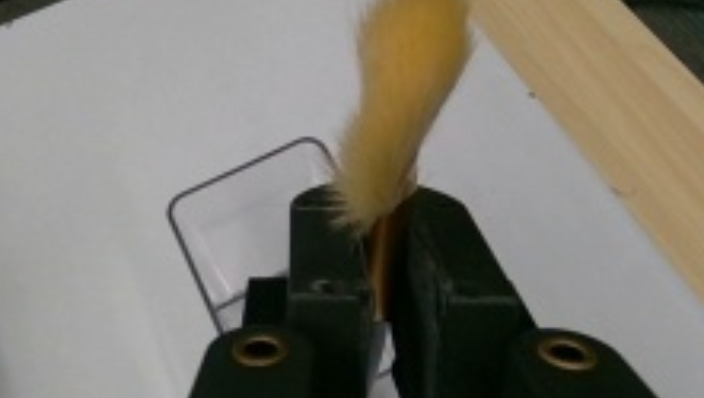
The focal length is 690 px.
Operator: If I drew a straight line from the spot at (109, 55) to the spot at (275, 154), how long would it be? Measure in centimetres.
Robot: About 20.5 centimetres
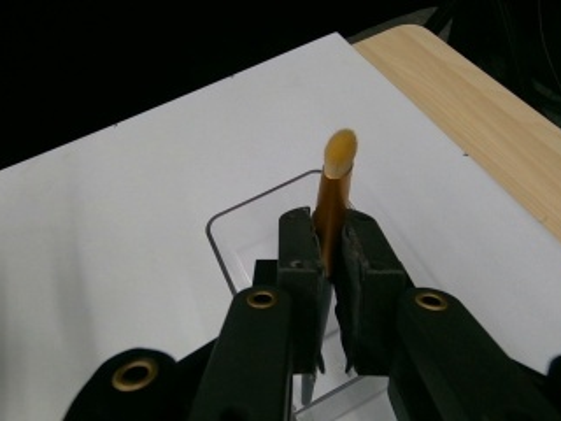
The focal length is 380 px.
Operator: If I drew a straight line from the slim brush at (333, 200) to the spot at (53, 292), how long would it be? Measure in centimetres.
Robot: About 27.1 centimetres
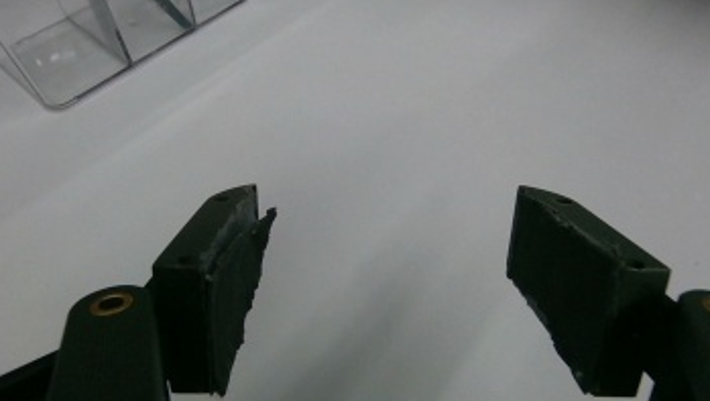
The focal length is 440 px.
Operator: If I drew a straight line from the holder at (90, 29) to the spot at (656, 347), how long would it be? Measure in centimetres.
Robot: About 23.1 centimetres
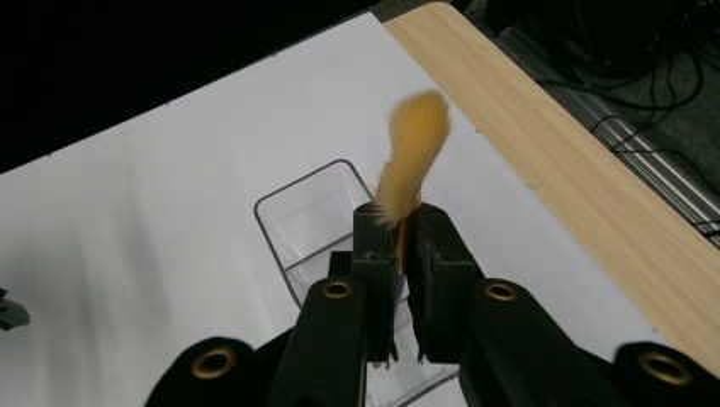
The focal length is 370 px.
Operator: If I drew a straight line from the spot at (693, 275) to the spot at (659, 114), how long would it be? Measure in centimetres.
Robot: About 121.4 centimetres
